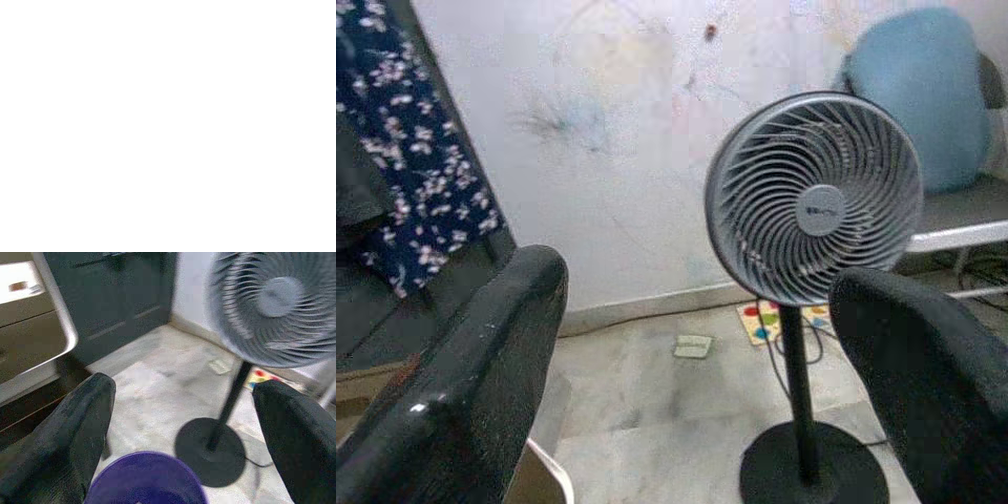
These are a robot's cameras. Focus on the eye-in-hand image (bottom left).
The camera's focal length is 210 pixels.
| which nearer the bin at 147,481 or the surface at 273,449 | the surface at 273,449 |
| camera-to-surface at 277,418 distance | 8.2cm |
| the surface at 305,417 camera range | 6.8cm |
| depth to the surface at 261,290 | 36.1cm |
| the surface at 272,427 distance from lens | 8.6cm |
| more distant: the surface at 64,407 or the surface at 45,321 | the surface at 45,321 |
